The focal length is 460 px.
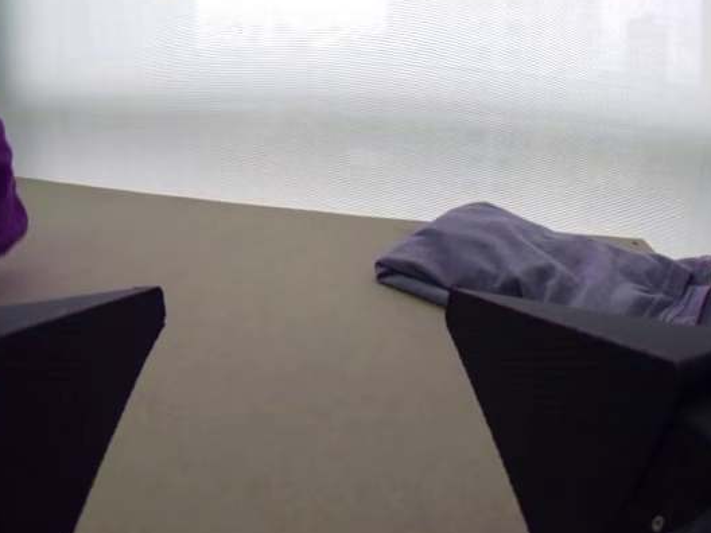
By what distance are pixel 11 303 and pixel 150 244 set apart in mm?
176

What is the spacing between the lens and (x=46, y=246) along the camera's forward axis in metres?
0.44

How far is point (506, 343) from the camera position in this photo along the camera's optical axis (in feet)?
0.28

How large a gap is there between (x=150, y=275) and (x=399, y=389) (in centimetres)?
25.8

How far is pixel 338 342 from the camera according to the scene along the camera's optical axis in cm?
34.2

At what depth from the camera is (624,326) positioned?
0.07 m

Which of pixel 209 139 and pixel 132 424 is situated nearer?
pixel 132 424

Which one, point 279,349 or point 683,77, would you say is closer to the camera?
point 279,349

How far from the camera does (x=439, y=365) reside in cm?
32.2

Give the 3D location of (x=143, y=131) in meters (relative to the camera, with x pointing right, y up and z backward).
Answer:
(-0.321, 0.198, -0.626)

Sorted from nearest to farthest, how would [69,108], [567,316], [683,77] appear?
1. [567,316]
2. [683,77]
3. [69,108]

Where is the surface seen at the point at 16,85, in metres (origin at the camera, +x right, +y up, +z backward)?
(-0.613, 0.305, -0.624)

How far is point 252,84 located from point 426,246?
0.34 metres

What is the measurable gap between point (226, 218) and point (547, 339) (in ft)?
1.70

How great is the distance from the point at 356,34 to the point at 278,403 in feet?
1.50

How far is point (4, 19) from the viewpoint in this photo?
1.882 ft

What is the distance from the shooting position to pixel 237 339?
1.102 ft

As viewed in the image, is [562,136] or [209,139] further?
[209,139]

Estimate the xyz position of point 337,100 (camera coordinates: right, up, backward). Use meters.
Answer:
(-0.022, 0.215, -0.572)

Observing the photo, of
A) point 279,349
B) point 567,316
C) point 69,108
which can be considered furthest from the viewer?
point 69,108

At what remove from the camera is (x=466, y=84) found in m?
0.54

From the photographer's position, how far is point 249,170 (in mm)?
627

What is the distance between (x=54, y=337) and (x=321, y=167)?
0.57 meters
